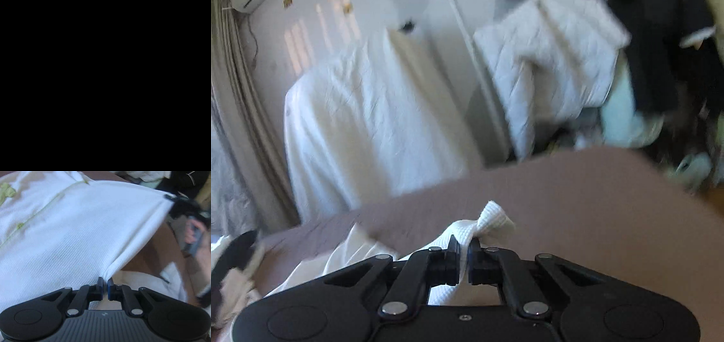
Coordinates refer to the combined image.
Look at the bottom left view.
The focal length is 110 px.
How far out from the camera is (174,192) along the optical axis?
2.893ft

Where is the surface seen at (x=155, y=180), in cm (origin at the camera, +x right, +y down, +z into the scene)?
(50.7, -77.4, 82.4)

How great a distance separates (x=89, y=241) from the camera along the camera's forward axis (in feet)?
0.571

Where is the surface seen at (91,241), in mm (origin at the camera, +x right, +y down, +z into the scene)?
(-23, -25, 174)

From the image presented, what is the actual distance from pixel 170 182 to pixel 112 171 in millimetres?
600

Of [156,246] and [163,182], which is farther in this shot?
[163,182]

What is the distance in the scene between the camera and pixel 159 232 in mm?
406

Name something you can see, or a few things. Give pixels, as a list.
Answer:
- white garment (68,235)

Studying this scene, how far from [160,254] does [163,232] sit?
15.6 centimetres

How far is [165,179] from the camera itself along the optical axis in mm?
783

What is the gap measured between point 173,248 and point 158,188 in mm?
858

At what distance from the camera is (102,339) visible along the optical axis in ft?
0.137

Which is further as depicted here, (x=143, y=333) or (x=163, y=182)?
(x=163, y=182)

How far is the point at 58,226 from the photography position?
0.585ft

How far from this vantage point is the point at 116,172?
2.620 ft

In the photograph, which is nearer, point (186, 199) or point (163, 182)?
point (186, 199)

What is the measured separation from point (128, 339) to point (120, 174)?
115.2cm

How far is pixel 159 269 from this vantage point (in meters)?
0.295
